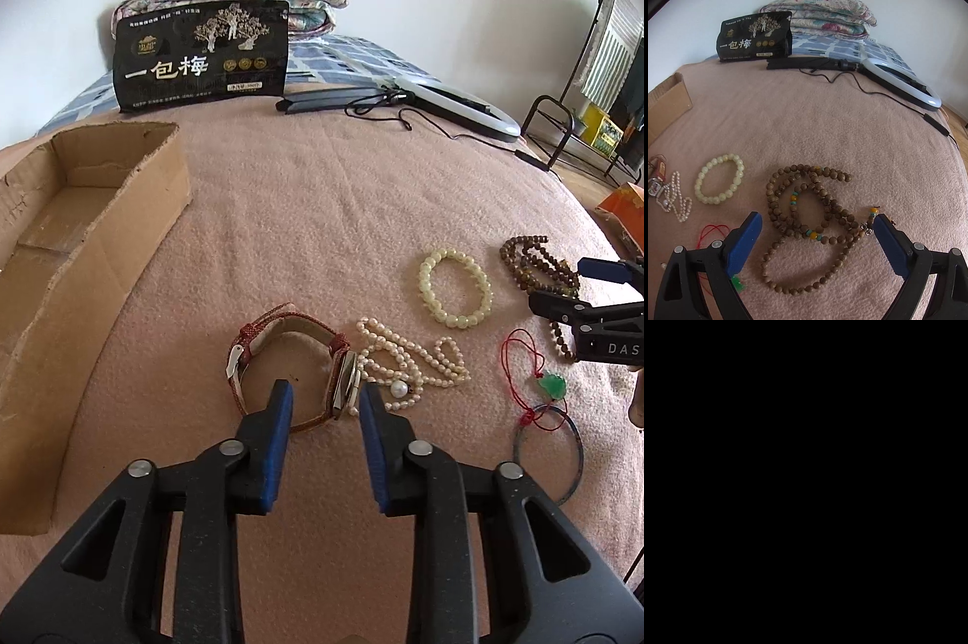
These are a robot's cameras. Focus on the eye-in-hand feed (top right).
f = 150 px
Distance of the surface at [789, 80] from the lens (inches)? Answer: 10.5 inches
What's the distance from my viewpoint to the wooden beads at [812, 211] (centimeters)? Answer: 12.8 centimeters
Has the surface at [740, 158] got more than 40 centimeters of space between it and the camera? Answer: No
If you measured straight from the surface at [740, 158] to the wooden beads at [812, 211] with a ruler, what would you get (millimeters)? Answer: 97 millimeters
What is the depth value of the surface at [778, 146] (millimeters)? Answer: 168 millimeters
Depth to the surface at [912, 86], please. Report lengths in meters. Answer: 0.330 meters
